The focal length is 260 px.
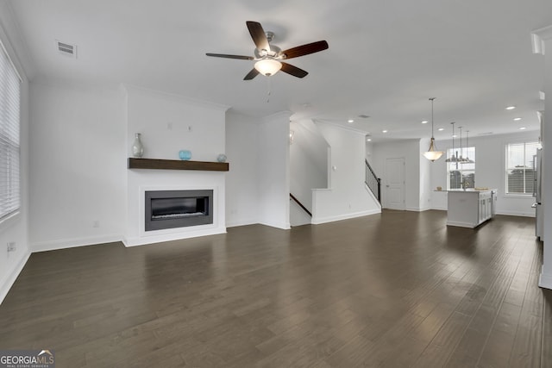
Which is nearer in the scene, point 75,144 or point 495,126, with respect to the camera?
point 75,144

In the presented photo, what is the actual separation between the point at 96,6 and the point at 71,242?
3937 mm

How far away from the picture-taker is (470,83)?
4.31 m

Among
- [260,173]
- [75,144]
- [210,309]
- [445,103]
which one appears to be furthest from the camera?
[260,173]

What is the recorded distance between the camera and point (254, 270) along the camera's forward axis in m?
3.40

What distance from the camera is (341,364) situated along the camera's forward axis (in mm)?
1653

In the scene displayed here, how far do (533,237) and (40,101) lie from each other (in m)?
9.67

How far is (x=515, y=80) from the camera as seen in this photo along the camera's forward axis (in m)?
4.17

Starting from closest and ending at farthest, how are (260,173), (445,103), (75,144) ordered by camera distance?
(75,144) → (445,103) → (260,173)

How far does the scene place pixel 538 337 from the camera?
1950 mm

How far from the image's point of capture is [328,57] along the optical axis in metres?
3.43

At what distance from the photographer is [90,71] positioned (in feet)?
12.7

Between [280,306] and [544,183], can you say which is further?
[544,183]

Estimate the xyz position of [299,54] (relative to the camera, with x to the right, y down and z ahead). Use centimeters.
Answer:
(25, -135, 270)

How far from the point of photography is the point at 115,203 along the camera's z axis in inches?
195

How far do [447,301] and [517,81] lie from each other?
157 inches

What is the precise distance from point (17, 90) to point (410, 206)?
36.6 feet

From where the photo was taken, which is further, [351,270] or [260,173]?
[260,173]

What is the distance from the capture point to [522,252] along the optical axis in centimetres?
427

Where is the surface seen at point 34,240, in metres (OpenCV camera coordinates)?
(-3.98, 0.93, 4.26)

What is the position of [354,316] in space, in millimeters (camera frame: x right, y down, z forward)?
(685, 1153, 2238)

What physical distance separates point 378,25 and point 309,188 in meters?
6.29

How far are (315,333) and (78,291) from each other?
8.35ft
